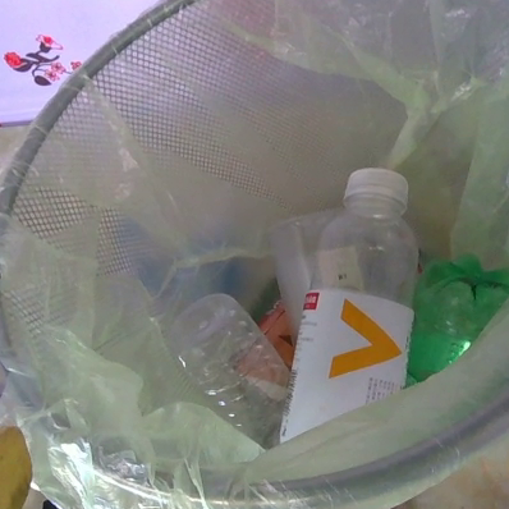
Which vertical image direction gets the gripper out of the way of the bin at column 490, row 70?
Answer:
Down.
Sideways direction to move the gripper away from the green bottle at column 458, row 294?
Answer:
Left.
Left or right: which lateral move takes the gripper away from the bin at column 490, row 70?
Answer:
Left.
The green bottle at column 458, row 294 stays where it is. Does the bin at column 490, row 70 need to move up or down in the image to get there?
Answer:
Down.
